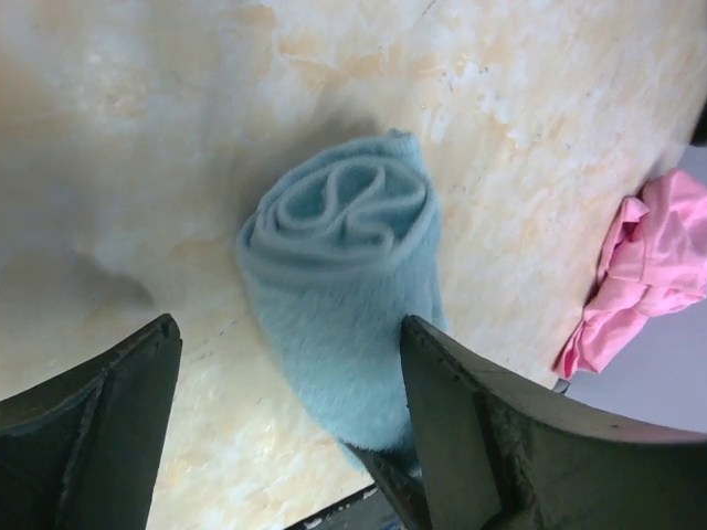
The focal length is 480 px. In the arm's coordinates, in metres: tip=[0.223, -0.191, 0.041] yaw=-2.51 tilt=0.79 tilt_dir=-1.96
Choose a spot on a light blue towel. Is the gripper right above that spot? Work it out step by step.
Light blue towel: pixel (343, 276)
Where the gripper would land: (270, 314)
Gap right in the picture ≈ 0.015 m
Gap up in the picture ≈ 0.017 m
Picture right, in the arm's axes = (cos(yaw), sin(yaw)) = (cos(-2.51), sin(-2.51)) = (-0.807, -0.590)
Picture up, in the arm's axes = (-sin(yaw), cos(yaw)) = (0.590, -0.807)
Move = gap right × picture right + gap up × picture up = 0.015 × (-0.807, -0.590) + 0.017 × (0.590, -0.807) = (-0.002, -0.023) m
Target = tip + move = (0.223, -0.191) + (-0.002, -0.023) = (0.221, -0.214) m
Distance to move = √((-0.002)² + (-0.023)²) = 0.023 m
Lined up (within 0.02 m)? 0.023 ≥ 0.02, so no
